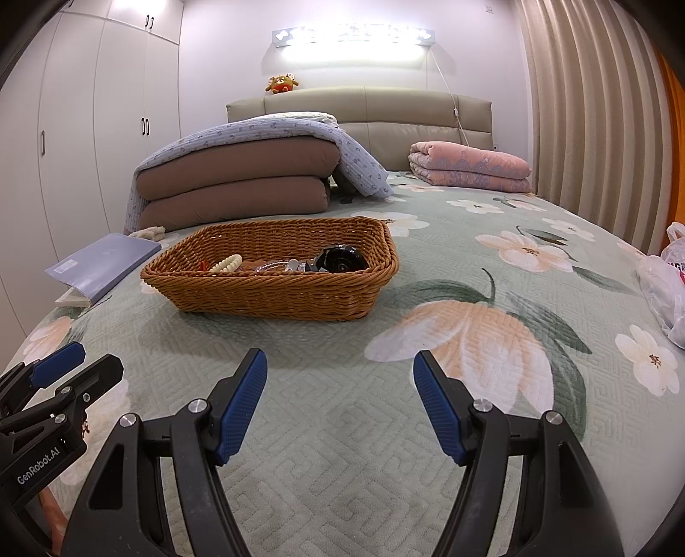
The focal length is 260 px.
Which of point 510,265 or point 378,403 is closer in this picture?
point 378,403

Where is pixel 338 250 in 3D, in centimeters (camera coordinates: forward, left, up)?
(28.1, 0.4, 3.8)

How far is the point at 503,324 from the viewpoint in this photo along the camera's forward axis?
238 mm

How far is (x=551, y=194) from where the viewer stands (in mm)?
1432

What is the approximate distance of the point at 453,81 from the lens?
142.5cm

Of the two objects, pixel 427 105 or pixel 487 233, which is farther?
pixel 427 105

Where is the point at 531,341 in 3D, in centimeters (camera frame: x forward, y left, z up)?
(20.9, -19.0, -5.6)

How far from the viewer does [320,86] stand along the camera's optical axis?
59.35 inches

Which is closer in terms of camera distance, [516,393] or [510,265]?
[516,393]

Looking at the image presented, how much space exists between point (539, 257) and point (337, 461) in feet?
1.553

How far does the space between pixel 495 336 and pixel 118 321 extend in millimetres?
468

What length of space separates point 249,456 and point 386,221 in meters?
0.528

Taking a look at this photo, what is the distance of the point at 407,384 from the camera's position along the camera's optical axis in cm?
18.7

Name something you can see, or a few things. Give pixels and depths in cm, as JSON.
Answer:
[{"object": "headboard", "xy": [359, 107], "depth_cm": 143.8}]

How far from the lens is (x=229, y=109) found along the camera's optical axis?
143.3 centimetres

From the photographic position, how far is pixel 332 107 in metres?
1.436

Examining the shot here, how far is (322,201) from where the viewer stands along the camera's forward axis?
676mm

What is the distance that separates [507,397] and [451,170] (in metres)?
1.216
